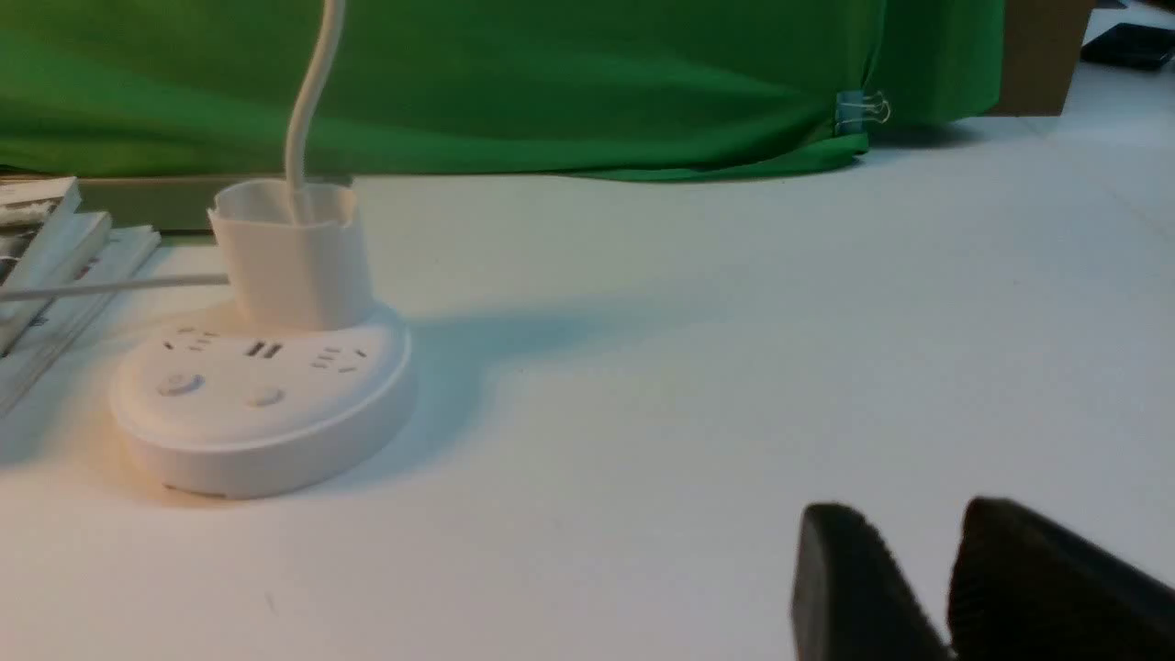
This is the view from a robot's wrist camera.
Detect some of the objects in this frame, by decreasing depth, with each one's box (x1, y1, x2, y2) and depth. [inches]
black electronic device: [1081, 23, 1175, 71]; 37.0 in
brown cardboard box: [989, 0, 1096, 116]; 29.0 in
green cloth: [0, 0, 1002, 180]; 25.2 in
white power plug: [111, 0, 416, 499]; 14.5 in
white round power strip: [111, 304, 416, 499]; 14.1 in

